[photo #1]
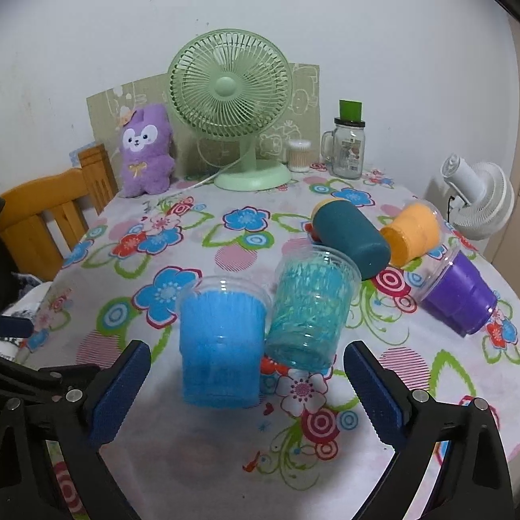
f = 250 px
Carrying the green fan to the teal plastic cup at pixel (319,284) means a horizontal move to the right in the frame.
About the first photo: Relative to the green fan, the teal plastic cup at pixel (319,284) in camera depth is closer.
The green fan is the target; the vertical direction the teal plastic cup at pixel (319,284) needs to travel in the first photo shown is up.
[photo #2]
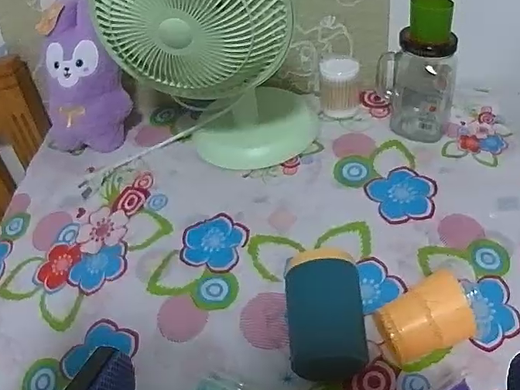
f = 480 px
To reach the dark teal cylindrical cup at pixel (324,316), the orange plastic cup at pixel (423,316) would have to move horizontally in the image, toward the left.
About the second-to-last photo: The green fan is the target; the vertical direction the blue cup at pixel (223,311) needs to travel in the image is up.
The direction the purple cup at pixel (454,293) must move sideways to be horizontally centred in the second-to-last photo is left.
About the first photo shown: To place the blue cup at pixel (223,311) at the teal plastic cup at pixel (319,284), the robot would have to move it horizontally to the right in the image.
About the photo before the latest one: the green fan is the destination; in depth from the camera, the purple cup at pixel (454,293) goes farther
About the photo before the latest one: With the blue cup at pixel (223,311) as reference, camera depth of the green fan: farther.
